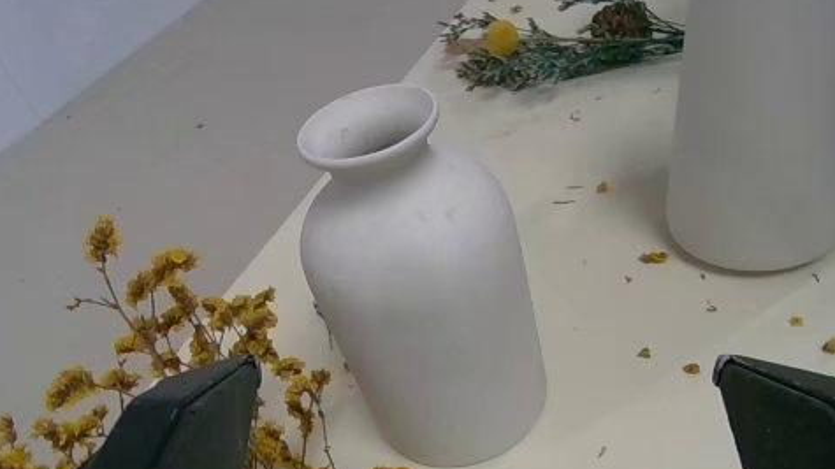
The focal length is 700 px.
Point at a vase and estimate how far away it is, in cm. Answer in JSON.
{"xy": [412, 257], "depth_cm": 21.7}
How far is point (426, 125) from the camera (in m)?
0.210
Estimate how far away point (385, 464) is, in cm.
28.7
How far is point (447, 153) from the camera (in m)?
0.231
